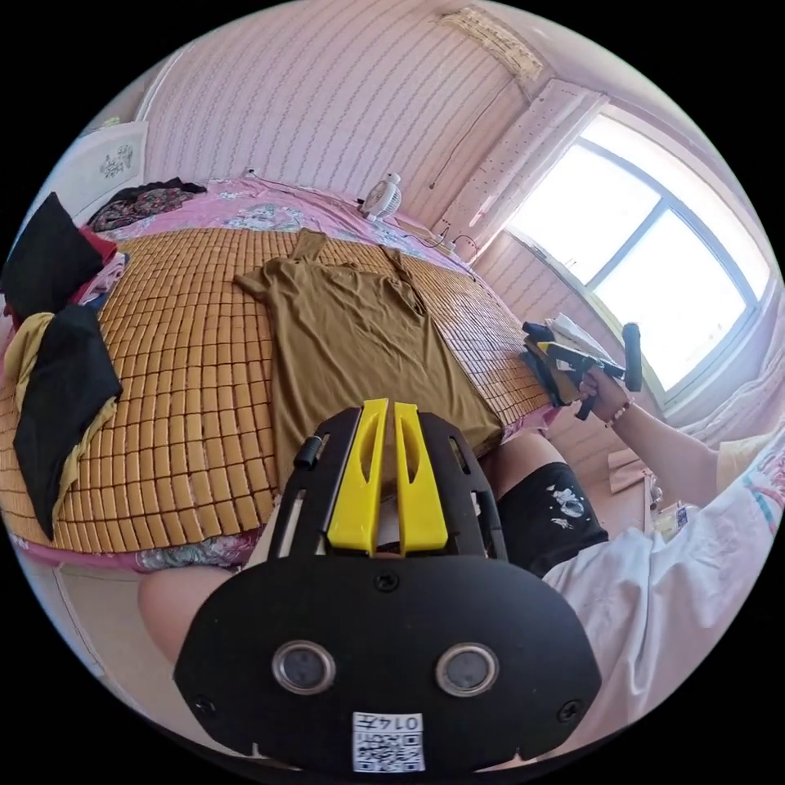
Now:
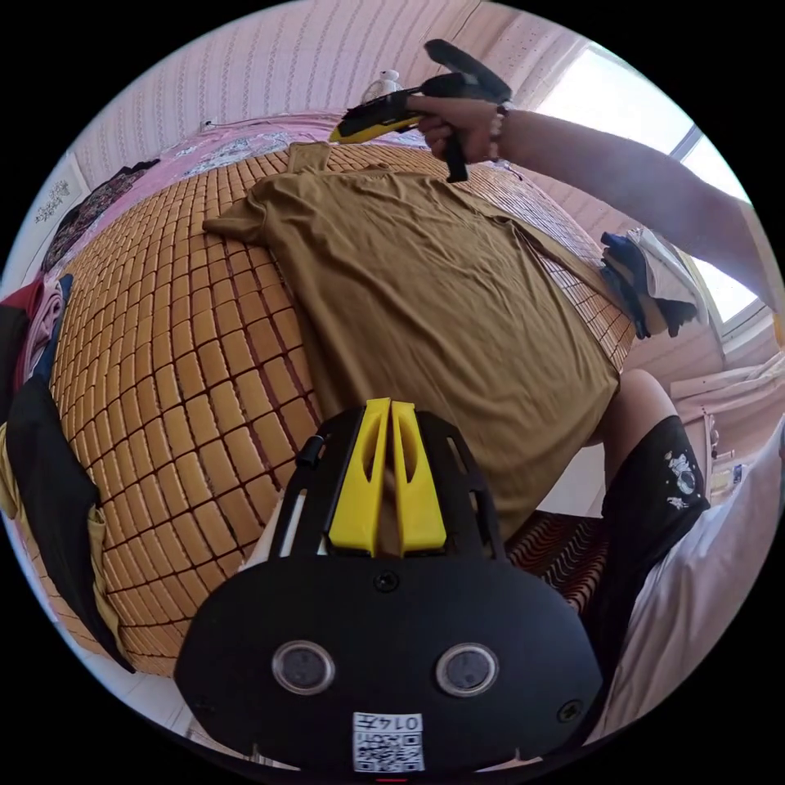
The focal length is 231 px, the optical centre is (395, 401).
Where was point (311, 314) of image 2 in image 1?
[280, 346]
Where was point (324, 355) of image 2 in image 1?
[280, 366]
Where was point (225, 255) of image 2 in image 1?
[242, 301]
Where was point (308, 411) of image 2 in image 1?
[264, 389]
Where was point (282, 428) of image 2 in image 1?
[249, 392]
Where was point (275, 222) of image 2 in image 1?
[275, 291]
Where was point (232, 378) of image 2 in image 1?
[232, 364]
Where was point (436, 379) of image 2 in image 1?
[335, 391]
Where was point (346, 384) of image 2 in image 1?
[286, 381]
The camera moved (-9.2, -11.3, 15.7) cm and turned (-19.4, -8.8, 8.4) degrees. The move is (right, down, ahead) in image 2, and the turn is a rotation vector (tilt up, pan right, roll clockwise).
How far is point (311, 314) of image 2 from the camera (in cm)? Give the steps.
Match in image 1: (280, 346)
Lens distortion: too large to triangulate
Estimated depth ≈ 18.7 cm
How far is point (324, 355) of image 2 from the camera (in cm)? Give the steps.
Match in image 1: (280, 366)
Lens distortion: too large to triangulate
Estimated depth ≈ 18.6 cm
